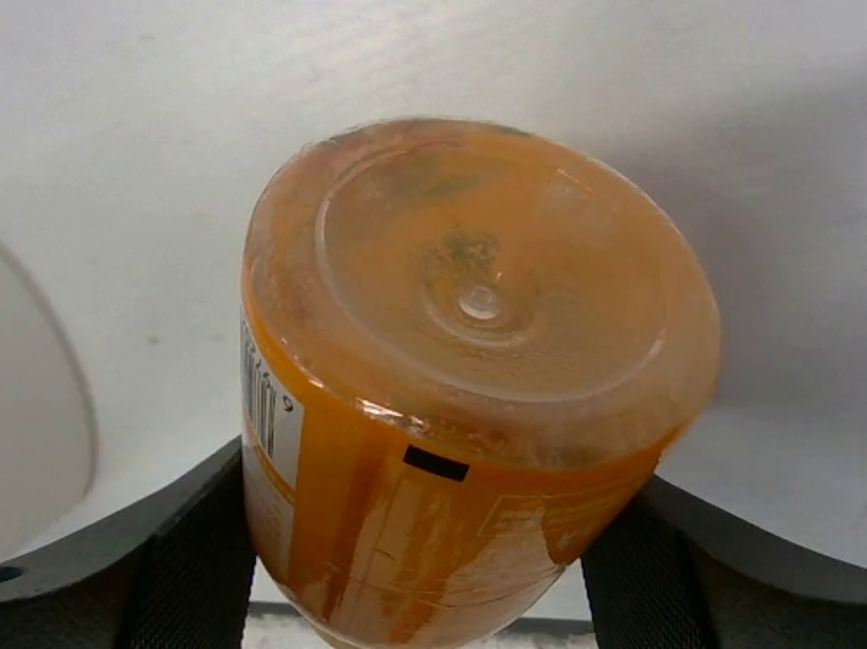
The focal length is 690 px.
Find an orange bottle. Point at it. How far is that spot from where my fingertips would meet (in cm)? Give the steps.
Where the fingertips would meet: pixel (420, 436), depth ≈ 14.9 cm
Orange bottle: pixel (465, 378), depth ≈ 7.8 cm
Forward = object depth − fingertip depth = 7.8 − 14.9 = -7.1 cm
Right of the fingertips ≈ 0.6 cm
Down from the fingertips ≈ -1.5 cm
Total distance = √(forward² + right² + down²) = √((-7.1)² + 0.6² + (-1.5)²) = 7.3 cm
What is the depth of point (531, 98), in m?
0.14
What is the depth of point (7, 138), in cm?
22.6
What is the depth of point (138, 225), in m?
0.21
